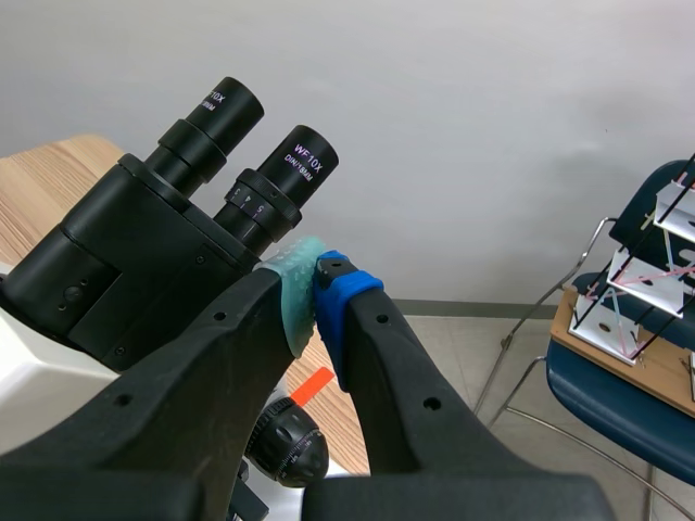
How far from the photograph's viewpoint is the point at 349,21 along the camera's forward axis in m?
0.871

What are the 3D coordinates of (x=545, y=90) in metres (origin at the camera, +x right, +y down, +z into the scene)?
(0.450, -0.395, 0.991)

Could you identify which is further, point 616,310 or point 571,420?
point 571,420

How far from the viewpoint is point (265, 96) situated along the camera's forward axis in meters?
0.980

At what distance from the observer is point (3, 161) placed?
70.5 cm

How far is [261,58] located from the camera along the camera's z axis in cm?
91.8

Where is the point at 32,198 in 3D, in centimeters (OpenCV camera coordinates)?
(-50.4, -9.4, 65.5)

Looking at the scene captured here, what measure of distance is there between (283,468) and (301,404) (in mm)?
172

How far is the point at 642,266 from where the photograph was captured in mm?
960

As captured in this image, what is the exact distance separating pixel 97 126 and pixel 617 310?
4.438 ft

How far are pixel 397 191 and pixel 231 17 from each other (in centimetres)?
58.6

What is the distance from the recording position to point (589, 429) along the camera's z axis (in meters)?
1.381

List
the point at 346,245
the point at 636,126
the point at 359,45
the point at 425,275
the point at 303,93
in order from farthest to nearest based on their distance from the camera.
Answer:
1. the point at 425,275
2. the point at 346,245
3. the point at 636,126
4. the point at 303,93
5. the point at 359,45

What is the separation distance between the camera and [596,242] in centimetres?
130.1

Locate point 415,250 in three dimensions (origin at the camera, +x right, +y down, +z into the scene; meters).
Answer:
(0.194, -0.026, 1.359)

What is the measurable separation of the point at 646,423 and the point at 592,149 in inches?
26.70

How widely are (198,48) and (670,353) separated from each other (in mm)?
1297

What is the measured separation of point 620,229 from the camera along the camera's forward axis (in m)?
1.025

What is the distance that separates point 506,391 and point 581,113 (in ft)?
2.944

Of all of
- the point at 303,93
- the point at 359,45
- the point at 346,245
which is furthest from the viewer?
the point at 346,245

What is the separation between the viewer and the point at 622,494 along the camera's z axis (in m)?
1.242

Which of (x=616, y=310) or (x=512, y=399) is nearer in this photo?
(x=616, y=310)
